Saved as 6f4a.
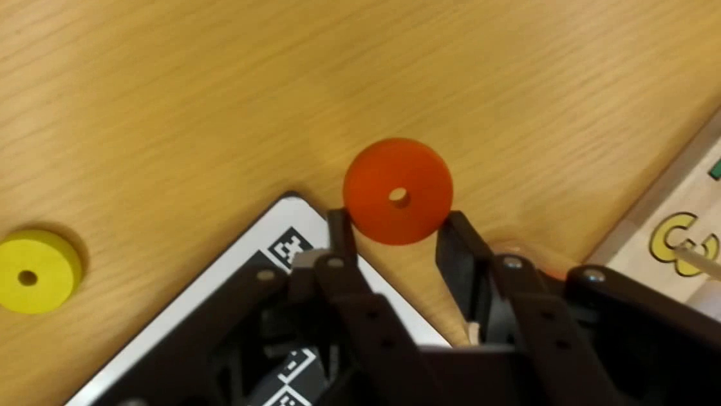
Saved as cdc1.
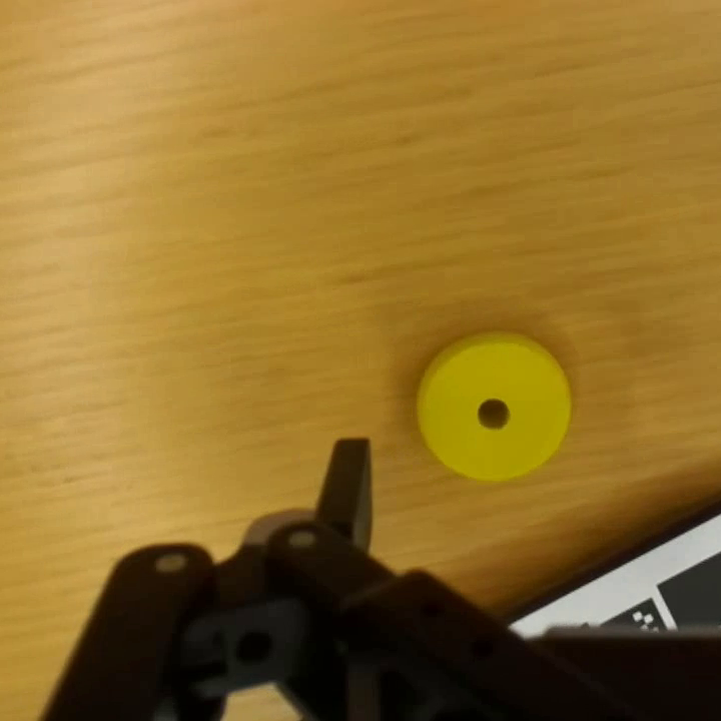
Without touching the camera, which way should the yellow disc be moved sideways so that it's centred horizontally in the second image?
Left.
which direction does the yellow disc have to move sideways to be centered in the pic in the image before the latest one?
Right.
